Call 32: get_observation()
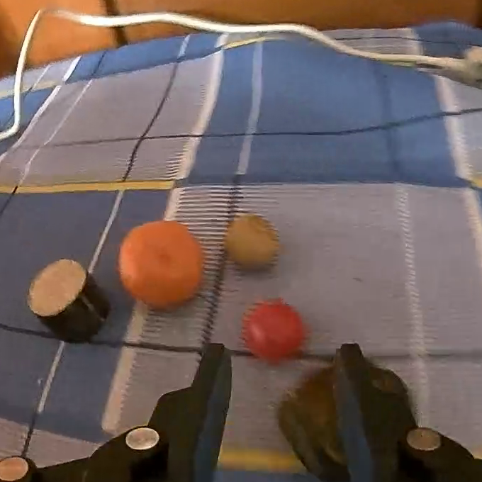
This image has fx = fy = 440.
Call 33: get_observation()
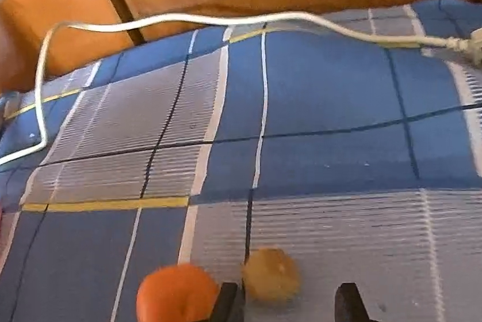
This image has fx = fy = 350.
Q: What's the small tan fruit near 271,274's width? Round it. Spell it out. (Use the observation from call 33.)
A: three centimetres
